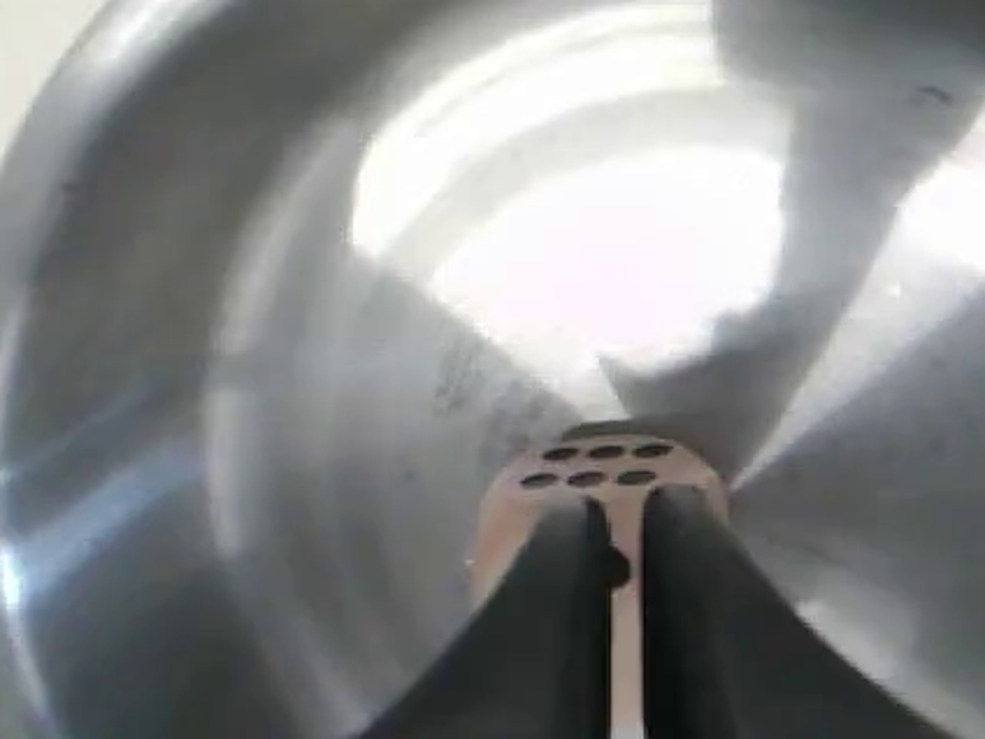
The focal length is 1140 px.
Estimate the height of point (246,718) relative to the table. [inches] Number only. 0.6
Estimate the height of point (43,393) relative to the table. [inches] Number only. 1.6
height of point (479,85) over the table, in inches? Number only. 0.0
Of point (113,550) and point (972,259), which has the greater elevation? point (113,550)
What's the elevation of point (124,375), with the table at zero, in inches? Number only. 1.1
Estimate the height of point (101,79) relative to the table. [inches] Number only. 1.7
